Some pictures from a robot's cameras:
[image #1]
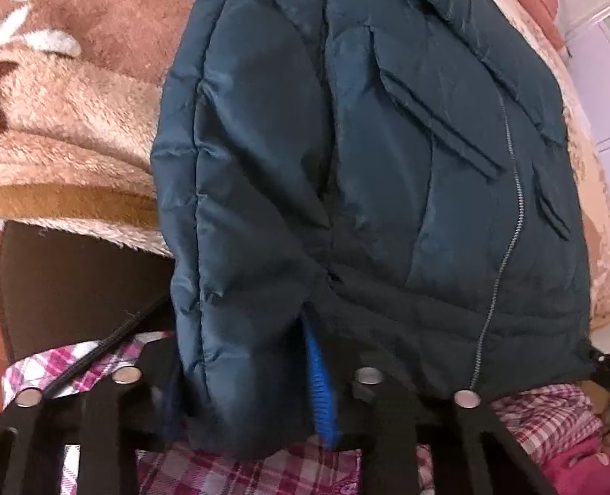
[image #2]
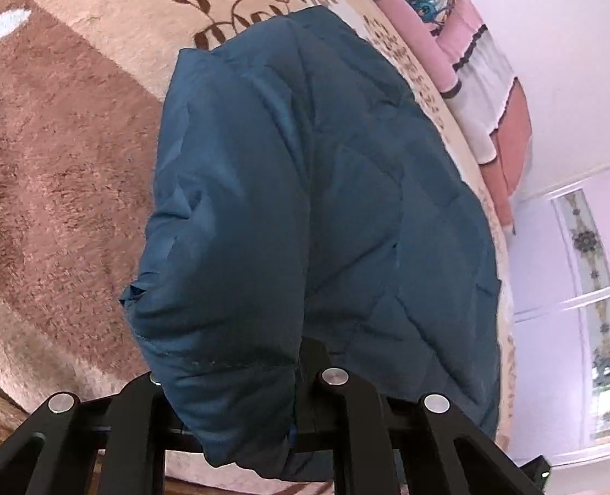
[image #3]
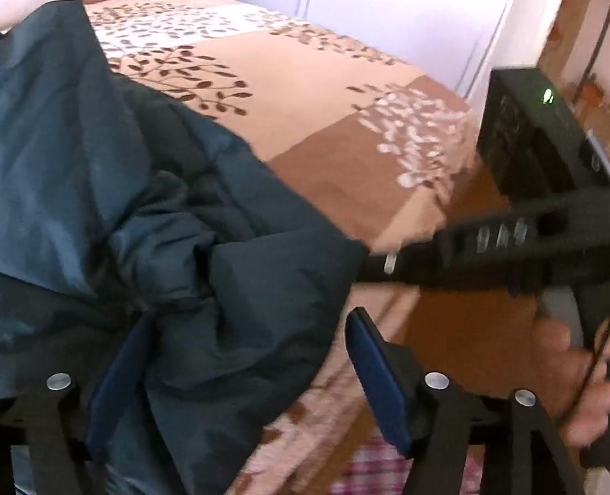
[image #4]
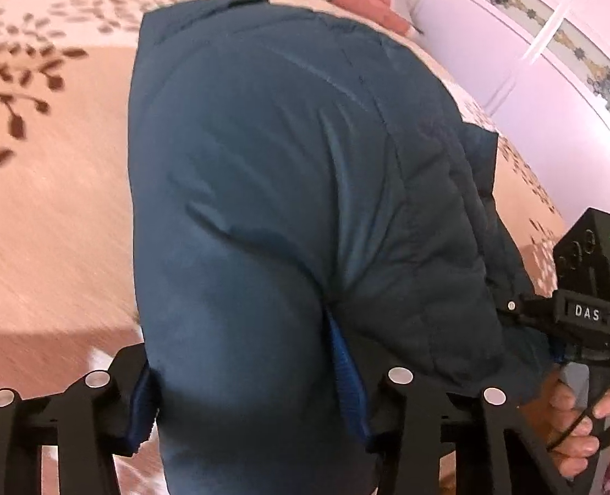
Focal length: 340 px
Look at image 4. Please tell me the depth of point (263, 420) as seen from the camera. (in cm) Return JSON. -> {"value_cm": 8.7}
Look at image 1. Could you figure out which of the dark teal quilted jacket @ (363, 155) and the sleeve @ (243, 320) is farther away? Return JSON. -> {"value": "dark teal quilted jacket"}
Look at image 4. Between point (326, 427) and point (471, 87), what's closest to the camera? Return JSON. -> {"value": "point (326, 427)"}
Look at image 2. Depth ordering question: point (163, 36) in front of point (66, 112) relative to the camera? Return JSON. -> {"value": false}
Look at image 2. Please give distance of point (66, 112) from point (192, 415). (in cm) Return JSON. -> {"value_cm": 14.3}
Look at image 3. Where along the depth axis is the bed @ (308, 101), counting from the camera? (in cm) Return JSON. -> {"value_cm": 43.7}
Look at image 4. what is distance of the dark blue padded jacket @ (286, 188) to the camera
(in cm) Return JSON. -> {"value_cm": 10.3}
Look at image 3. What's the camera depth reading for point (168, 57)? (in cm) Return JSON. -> {"value_cm": 44.6}
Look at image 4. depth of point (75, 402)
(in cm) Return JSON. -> {"value_cm": 5.8}
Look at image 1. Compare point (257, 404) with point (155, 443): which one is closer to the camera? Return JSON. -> {"value": "point (155, 443)"}
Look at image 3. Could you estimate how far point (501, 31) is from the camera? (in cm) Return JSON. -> {"value_cm": 96.9}
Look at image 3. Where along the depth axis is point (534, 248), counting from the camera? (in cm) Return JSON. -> {"value_cm": 11.1}
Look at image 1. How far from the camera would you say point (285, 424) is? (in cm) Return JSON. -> {"value_cm": 10.3}
